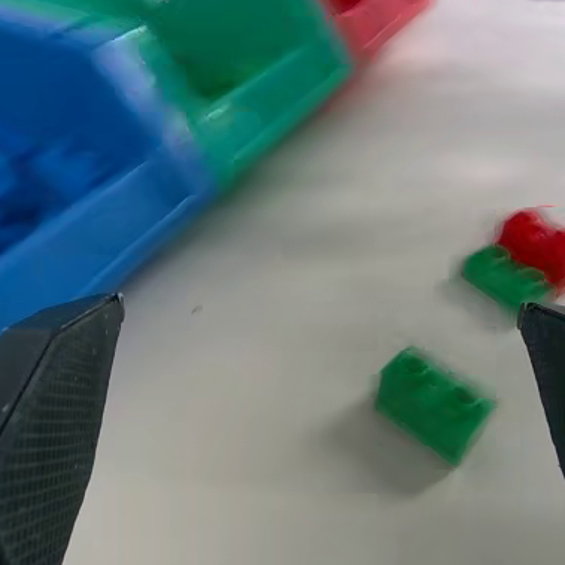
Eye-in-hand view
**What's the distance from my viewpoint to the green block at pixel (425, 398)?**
17.5 centimetres

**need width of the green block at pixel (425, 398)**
3.3 centimetres

